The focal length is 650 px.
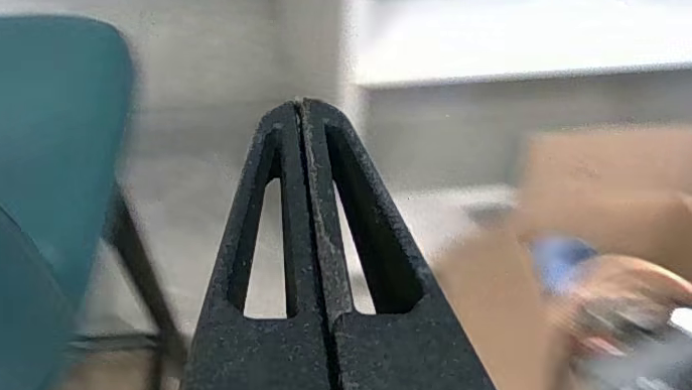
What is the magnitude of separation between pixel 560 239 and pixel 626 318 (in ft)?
0.42

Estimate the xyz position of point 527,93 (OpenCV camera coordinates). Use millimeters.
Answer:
(331, -191, 1261)

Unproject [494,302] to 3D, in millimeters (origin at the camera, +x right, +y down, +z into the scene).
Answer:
(186, 137, 888)

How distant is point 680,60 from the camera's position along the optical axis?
0.82 meters

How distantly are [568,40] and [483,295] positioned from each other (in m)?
0.34

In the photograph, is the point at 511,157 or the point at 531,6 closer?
the point at 531,6

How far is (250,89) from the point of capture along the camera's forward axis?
4.982 feet

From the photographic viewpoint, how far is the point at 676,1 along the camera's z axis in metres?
0.91

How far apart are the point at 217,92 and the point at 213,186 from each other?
324mm

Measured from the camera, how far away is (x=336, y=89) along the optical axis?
81.8 centimetres

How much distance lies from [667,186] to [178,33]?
47.93 inches

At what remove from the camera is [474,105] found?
127.1 centimetres

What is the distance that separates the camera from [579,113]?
1.30 meters

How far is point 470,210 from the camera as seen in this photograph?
3.603 feet

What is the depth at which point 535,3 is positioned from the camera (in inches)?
35.11

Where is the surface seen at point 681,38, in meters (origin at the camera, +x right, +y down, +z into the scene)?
(0.405, -0.193, 0.848)

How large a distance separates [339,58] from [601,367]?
0.47 meters

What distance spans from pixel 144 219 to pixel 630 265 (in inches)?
31.51

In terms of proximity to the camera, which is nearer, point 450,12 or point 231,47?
point 450,12

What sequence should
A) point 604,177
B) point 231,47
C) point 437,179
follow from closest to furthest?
point 604,177
point 437,179
point 231,47

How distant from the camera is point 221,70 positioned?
62.11 inches

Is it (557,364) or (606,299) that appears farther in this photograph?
(606,299)

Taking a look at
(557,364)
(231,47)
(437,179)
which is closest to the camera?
(557,364)
